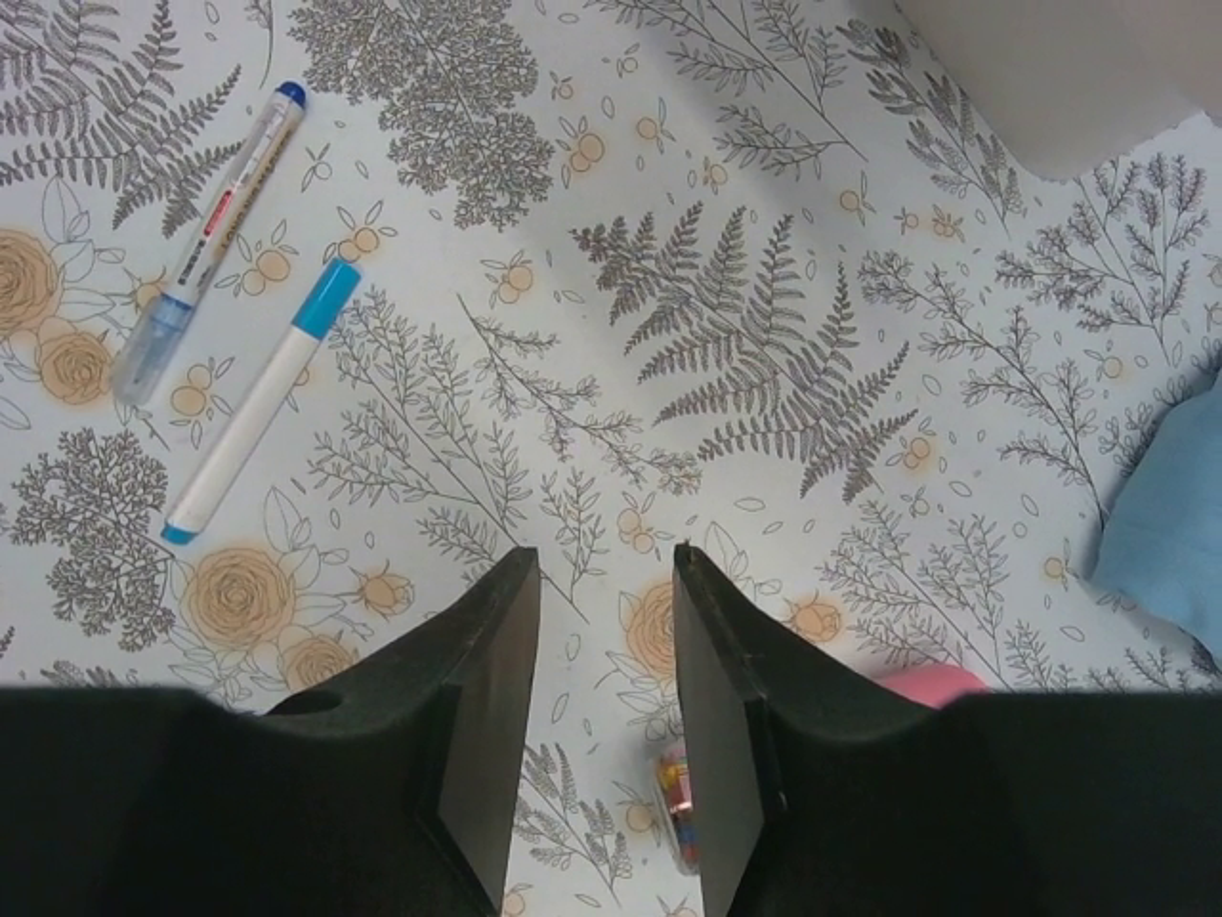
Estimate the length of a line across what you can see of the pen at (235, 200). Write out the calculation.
True size ≈ 13.5 cm
Endpoints: (119, 400), (301, 88)
Size in the image = √((301 − 119)² + (400 − 88)²) = 361 px
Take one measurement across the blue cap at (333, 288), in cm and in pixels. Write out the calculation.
True size ≈ 3.0 cm
Endpoints: (307, 331), (348, 264)
Size in the image = √((348 − 307)² + (331 − 264)²) = 79 px
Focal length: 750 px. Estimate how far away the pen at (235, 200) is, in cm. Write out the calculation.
Depth = focal length × true size / size in the image = 750 × 13.5 / 361 = 28.0 cm
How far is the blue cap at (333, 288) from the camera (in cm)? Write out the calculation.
Depth = focal length × true size / size in the image = 750 × 3.0 / 79 = 28.5 cm
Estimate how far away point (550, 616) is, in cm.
29.7
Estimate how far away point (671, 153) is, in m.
0.30
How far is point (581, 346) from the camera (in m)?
0.30
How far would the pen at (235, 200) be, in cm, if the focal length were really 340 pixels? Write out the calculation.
Depth = focal length × true size / size in the image = 340 × 13.5 / 361 = 12.7 cm
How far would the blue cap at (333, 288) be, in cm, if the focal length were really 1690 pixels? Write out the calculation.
Depth = focal length × true size / size in the image = 1690 × 3.0 / 79 = 64.2 cm
